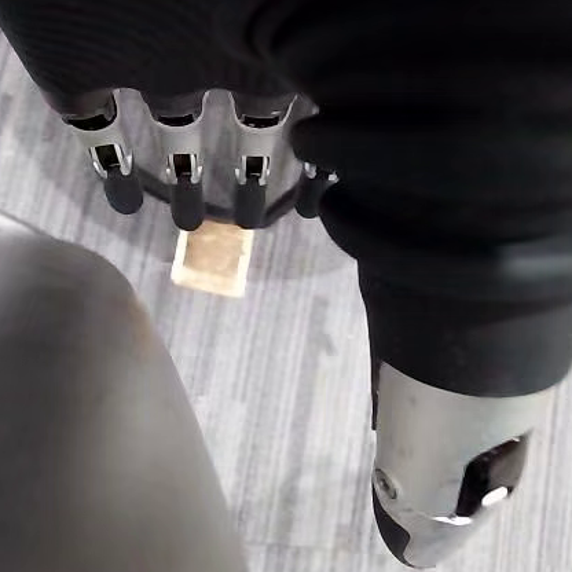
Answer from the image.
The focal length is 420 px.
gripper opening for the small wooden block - 11.4 cm.
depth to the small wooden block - 64.4 cm.
